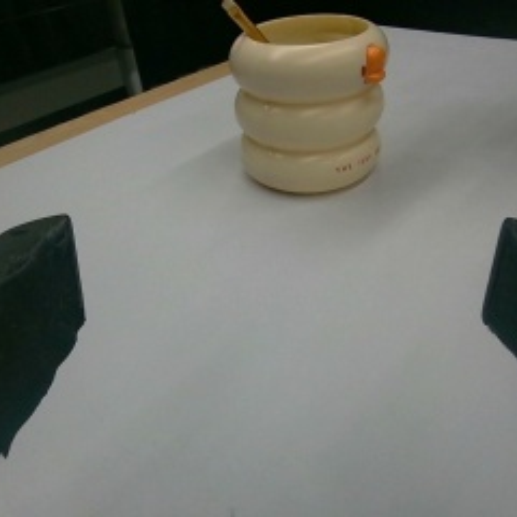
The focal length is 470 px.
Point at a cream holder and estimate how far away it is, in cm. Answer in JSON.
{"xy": [309, 76], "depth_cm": 27.5}
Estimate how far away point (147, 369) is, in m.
0.222
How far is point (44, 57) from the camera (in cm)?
174.3
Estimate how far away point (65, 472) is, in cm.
18.4
